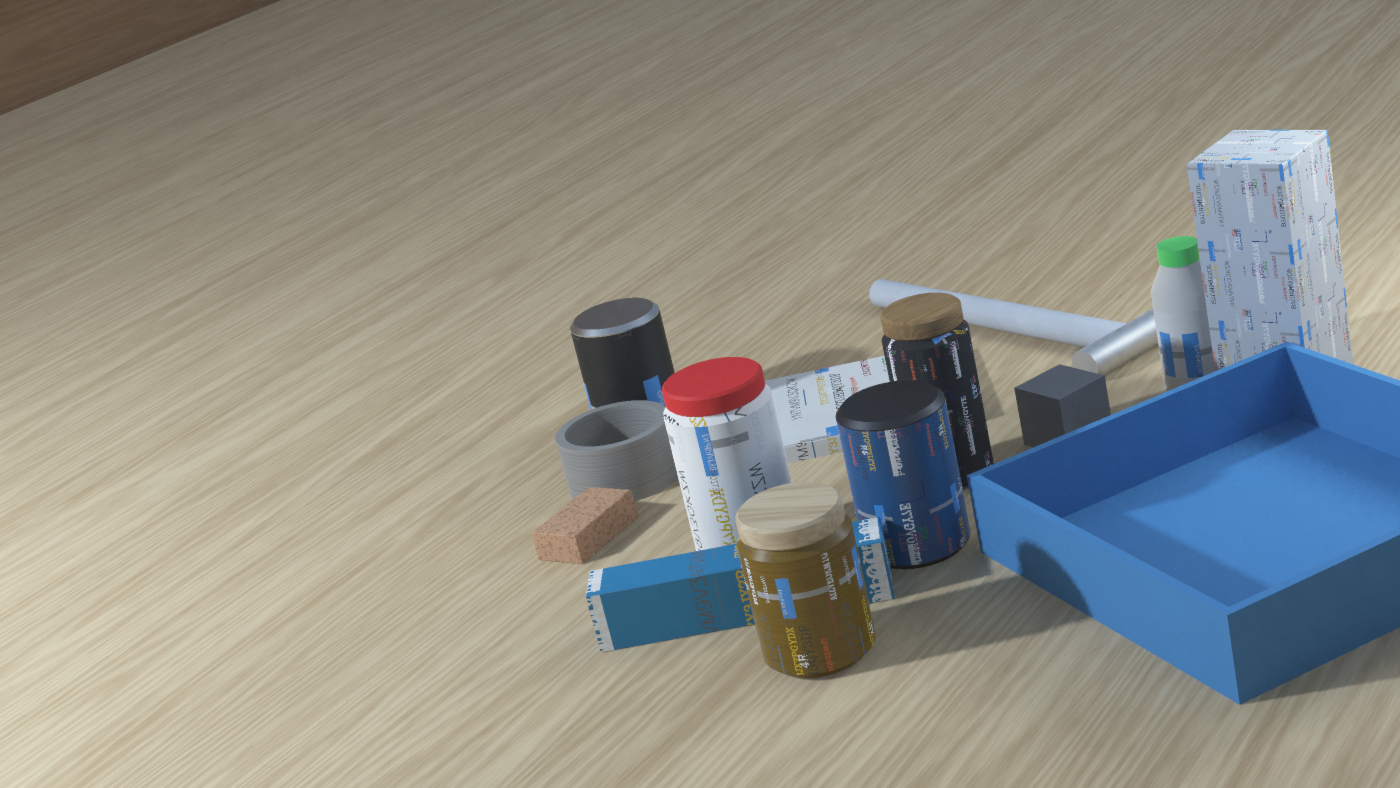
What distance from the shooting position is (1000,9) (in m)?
2.852

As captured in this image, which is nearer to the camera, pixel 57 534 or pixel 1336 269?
pixel 1336 269

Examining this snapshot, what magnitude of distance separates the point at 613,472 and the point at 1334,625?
1.957ft

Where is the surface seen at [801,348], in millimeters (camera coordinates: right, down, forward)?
(89, -40, 1831)

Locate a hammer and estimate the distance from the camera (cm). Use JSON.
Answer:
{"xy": [1047, 324], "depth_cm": 170.6}

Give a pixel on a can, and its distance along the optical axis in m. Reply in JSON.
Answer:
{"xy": [905, 470], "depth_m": 1.374}

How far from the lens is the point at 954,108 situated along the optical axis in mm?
2441

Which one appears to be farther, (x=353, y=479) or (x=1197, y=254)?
(x=353, y=479)

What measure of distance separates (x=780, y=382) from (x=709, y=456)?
1.086ft

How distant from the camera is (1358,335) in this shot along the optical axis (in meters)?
1.599

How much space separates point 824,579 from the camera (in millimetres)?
1272

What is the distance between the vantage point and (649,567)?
1395 millimetres

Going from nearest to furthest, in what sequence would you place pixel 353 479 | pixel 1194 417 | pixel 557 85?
1. pixel 1194 417
2. pixel 353 479
3. pixel 557 85

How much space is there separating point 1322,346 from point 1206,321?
8.9cm

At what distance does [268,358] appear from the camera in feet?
7.006

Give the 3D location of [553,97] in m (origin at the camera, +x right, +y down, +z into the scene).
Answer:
(-0.207, -0.419, 2.952)

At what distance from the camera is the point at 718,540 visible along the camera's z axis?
1.434m

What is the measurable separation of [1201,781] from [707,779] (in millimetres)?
284

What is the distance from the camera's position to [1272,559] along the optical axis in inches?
51.43
